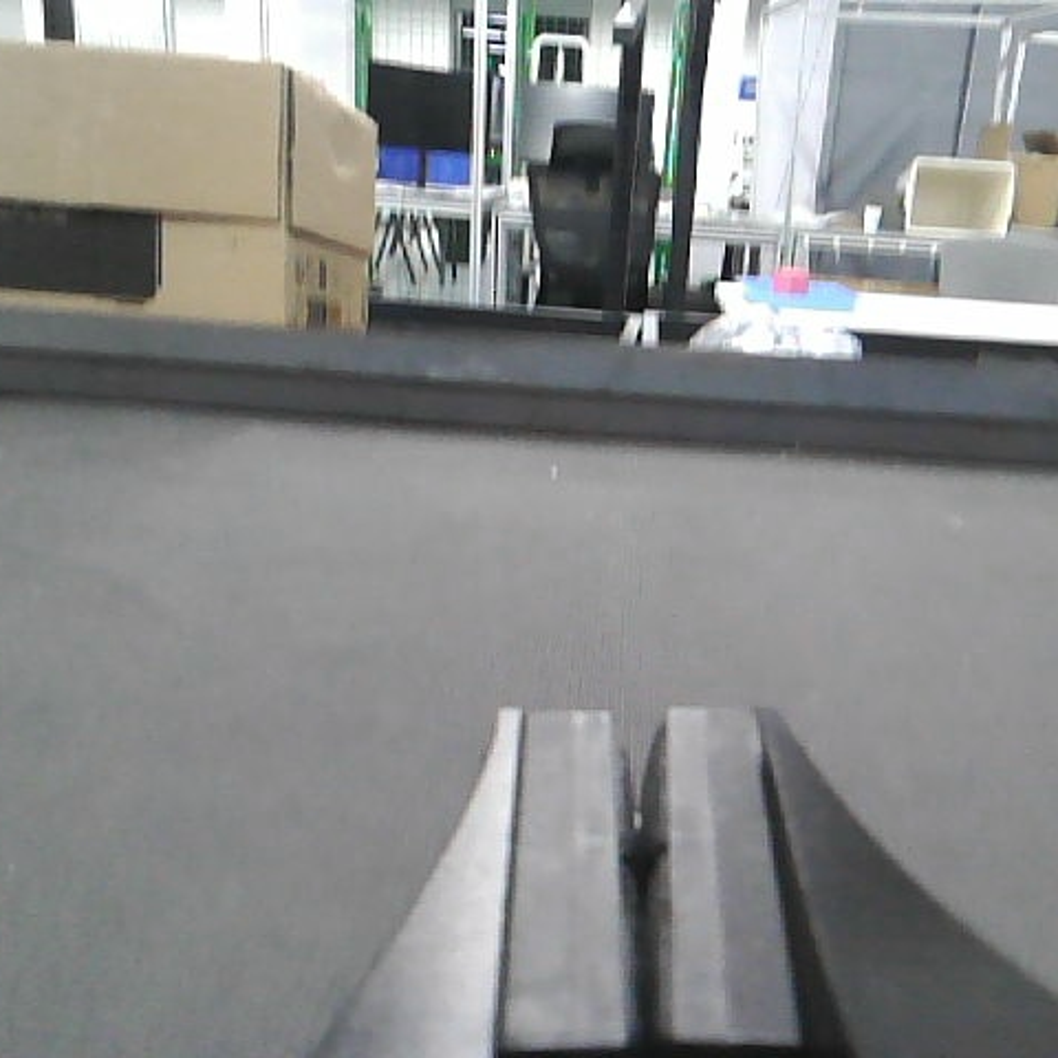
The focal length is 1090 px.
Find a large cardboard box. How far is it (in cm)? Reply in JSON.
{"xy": [111, 181], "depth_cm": 92.4}
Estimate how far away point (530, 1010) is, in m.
0.08
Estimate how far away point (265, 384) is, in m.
0.95
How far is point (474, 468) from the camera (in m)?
0.82
